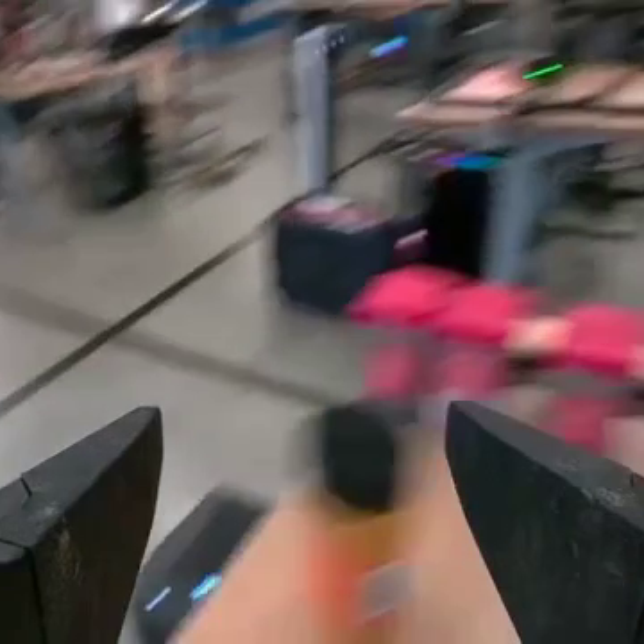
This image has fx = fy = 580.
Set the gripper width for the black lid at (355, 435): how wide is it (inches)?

roughly 1.2 inches

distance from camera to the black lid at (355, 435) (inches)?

roughly 9.1 inches

